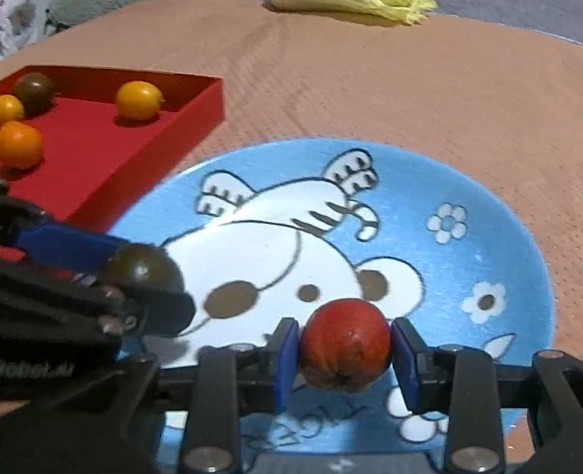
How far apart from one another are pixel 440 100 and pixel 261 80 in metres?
0.152

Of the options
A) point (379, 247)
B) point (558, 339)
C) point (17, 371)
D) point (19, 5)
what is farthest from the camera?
point (19, 5)

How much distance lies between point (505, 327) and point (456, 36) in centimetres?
39.0

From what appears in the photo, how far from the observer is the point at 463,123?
311 millimetres

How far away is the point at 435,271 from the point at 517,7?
24.21 inches

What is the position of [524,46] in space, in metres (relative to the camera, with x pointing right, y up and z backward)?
(0.260, 0.217, -0.436)

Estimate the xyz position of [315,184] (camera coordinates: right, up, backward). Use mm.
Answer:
(14, 30, -258)

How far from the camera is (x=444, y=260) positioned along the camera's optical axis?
215 millimetres

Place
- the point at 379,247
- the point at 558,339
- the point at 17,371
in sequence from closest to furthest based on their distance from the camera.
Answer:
the point at 17,371
the point at 558,339
the point at 379,247

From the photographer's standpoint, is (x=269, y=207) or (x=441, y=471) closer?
(x=441, y=471)

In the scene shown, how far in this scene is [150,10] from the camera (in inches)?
22.08

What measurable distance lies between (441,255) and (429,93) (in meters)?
0.184

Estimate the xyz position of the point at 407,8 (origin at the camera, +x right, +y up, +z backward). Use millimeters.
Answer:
(126, 257, -457)

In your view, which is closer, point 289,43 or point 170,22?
point 289,43

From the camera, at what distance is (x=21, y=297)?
0.095 m

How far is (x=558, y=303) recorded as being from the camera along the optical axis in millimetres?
193

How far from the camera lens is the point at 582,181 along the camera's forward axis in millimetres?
261

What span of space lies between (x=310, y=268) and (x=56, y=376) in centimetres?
14.7

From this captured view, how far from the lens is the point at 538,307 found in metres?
0.161

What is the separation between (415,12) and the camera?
1.521 ft

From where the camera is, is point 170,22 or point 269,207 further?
point 170,22

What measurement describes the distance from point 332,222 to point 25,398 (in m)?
0.186

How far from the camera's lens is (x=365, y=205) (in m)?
0.249
